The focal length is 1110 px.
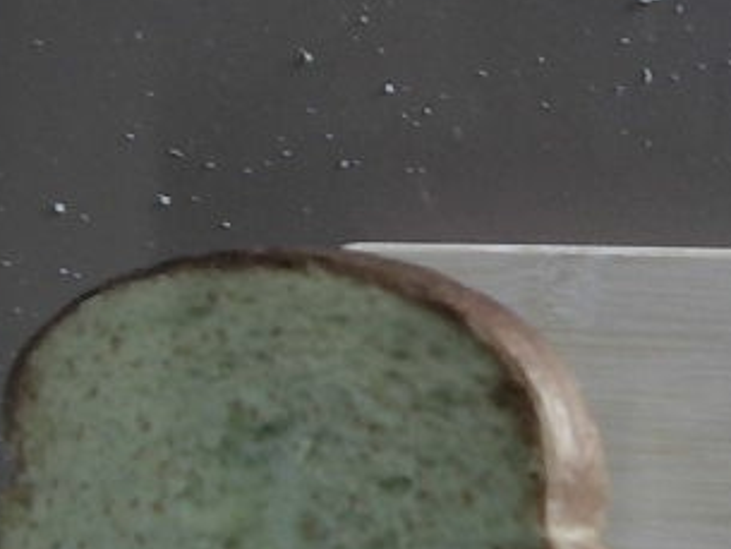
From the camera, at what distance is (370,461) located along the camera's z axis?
15.1 centimetres

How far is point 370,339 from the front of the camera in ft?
0.495

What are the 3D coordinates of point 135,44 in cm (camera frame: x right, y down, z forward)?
(-5.6, -5.6, 27.4)

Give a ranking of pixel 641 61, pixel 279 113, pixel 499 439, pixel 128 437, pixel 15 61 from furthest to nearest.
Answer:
pixel 15 61 > pixel 279 113 > pixel 641 61 > pixel 128 437 > pixel 499 439

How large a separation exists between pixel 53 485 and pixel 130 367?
23mm

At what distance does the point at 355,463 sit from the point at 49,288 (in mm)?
153

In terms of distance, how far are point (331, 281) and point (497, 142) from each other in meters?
0.105

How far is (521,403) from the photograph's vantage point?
14.3cm

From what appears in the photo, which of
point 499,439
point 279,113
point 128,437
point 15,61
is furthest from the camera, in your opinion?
point 15,61

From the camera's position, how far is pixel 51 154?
0.282m

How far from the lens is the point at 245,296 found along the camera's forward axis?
0.159m

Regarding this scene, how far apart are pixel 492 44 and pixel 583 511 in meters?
0.132

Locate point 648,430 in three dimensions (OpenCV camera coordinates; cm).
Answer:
(5.6, 3.1, 21.5)

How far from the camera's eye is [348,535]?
0.502ft

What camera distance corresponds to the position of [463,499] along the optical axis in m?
0.146

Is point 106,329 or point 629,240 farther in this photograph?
point 629,240

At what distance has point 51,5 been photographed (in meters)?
0.281

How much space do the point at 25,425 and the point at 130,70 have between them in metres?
0.123

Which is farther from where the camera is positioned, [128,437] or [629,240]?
[629,240]

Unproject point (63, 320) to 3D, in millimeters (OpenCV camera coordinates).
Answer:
(-46, 7, 173)

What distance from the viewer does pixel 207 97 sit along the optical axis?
0.883 ft

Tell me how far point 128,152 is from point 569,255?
115 millimetres

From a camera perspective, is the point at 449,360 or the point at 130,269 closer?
the point at 449,360
